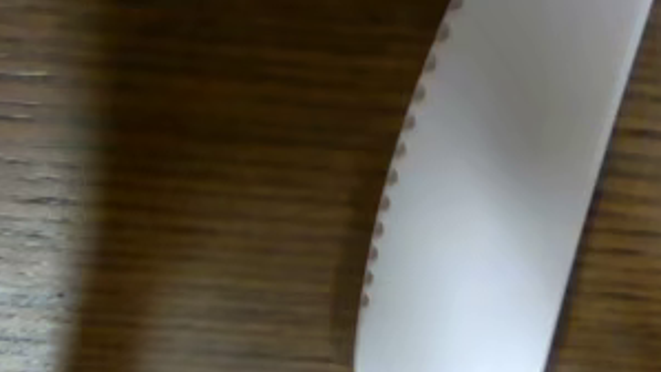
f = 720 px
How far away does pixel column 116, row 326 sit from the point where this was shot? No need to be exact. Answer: Around 9 centimeters
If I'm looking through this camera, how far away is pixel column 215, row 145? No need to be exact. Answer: Around 8 centimeters
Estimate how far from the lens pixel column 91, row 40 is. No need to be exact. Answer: Around 8 centimeters
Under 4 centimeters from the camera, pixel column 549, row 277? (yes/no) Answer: No
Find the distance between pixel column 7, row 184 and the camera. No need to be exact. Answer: Around 8 centimeters
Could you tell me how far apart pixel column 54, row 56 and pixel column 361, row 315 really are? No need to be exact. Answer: Around 4 centimeters
